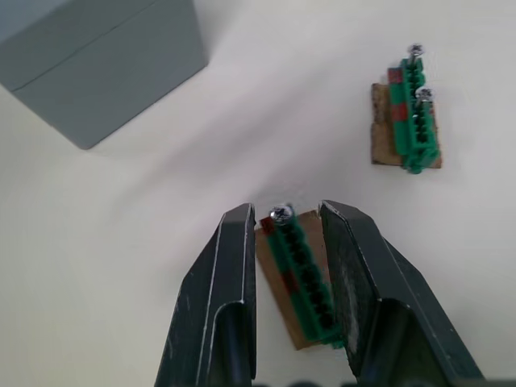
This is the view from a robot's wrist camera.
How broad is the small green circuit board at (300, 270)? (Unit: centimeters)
Approximately 1.3 cm.
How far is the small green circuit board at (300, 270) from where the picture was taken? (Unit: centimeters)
Roughly 10.1 cm.
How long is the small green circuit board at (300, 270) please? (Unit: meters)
Roughly 0.045 m.
